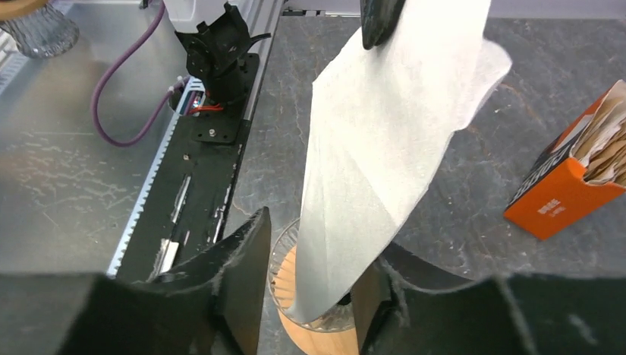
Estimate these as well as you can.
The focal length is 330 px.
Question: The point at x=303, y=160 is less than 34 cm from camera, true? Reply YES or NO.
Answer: NO

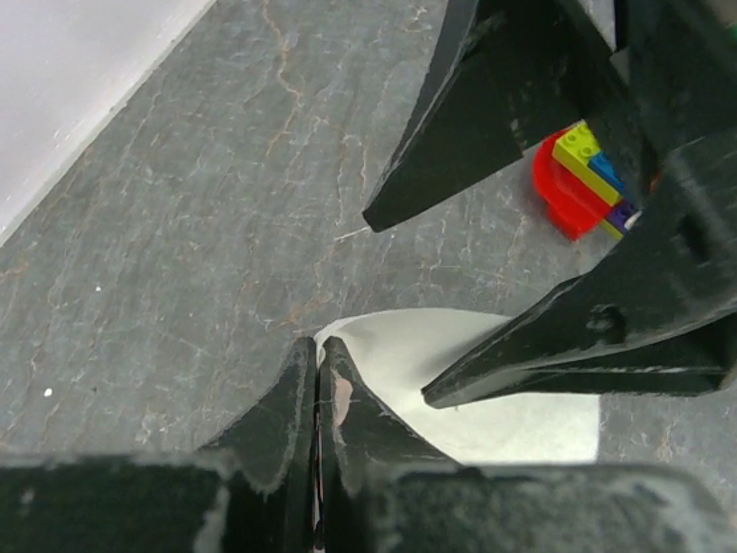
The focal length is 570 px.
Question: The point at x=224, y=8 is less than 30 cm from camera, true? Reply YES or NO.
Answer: NO

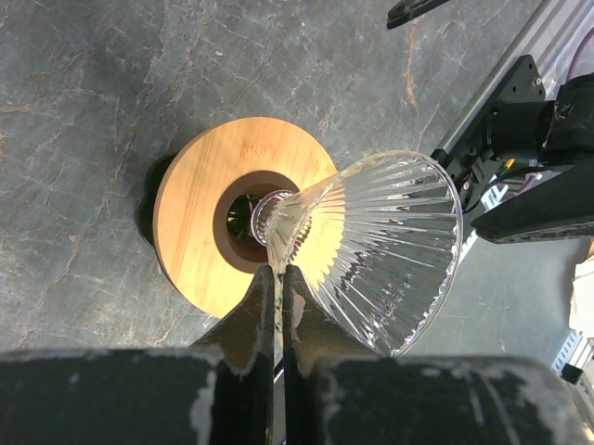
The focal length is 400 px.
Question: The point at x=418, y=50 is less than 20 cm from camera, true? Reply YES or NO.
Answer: NO

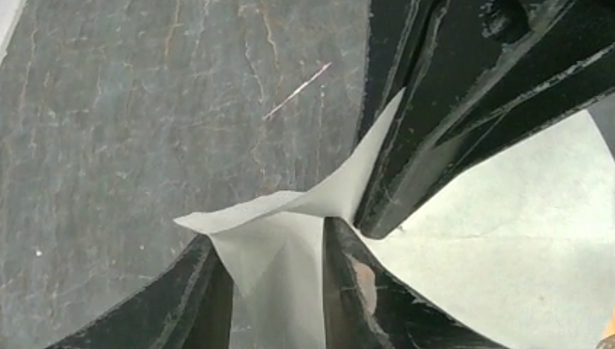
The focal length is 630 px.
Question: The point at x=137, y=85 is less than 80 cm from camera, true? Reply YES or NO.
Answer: YES

